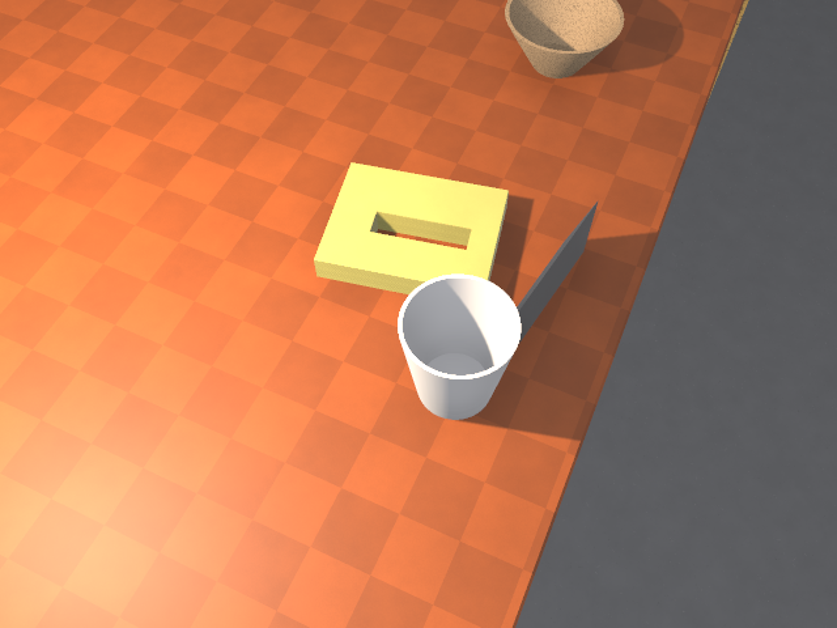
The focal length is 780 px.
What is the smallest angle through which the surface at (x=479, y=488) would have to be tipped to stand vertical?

90°

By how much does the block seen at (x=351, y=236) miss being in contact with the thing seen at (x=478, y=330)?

1.5 in

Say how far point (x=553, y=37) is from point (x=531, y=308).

13.6 in

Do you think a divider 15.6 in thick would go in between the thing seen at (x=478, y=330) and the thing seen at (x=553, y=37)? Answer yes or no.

no

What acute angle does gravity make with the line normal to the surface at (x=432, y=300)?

82°

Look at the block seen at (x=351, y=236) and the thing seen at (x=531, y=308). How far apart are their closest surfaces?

0.8 in

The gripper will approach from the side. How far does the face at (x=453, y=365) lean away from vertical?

90°

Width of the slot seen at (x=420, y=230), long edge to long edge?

0.9 in

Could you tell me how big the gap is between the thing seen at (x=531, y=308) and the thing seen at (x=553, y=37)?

6.9 in

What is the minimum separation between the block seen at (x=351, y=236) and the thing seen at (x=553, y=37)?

5.7 in

